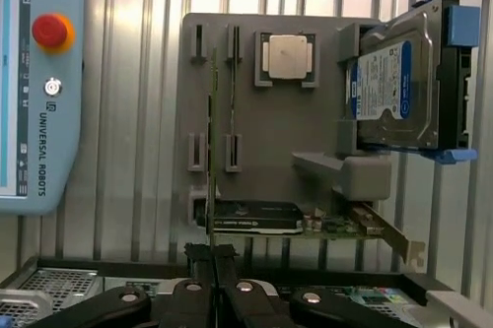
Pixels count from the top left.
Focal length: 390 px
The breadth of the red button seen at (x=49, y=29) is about 30 millimeters.
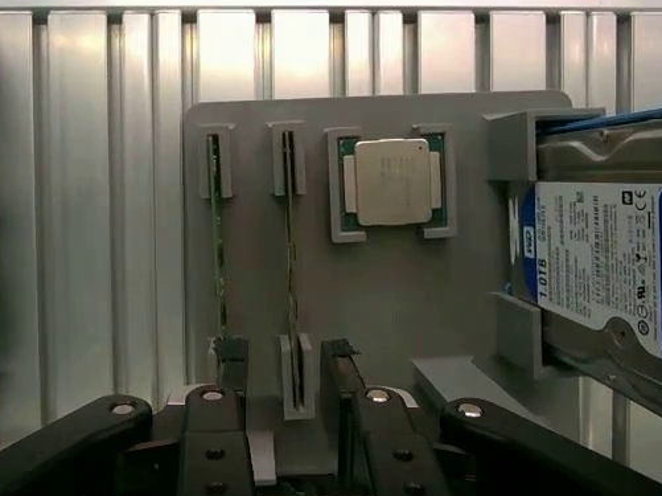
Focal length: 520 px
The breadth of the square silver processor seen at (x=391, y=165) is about 38 millimeters.
